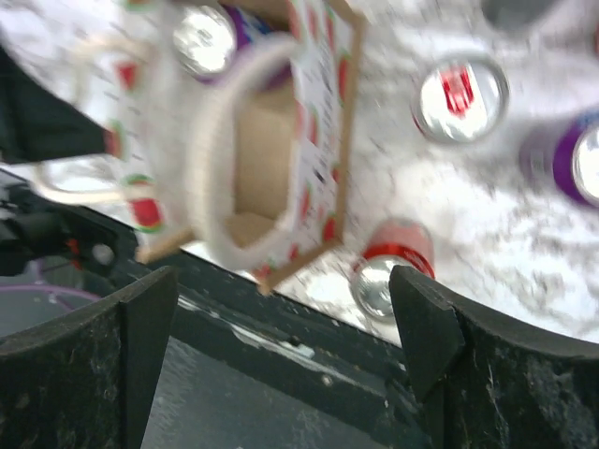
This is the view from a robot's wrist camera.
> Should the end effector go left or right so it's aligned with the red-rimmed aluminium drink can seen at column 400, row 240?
Measured against the claw, the red-rimmed aluminium drink can seen at column 400, row 240 lies right.
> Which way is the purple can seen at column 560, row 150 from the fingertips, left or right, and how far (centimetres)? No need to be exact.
In the left-right direction, the purple can seen at column 560, row 150 is displaced from the claw by 17 centimetres to the right.
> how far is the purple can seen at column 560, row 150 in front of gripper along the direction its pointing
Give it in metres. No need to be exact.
The purple can seen at column 560, row 150 lies ahead of the gripper tips, along the gripper axis, by 0.10 metres.
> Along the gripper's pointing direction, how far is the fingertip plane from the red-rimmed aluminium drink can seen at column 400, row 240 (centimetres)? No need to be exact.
The red-rimmed aluminium drink can seen at column 400, row 240 lies ahead of the gripper tips, along the gripper axis, by 9 centimetres.
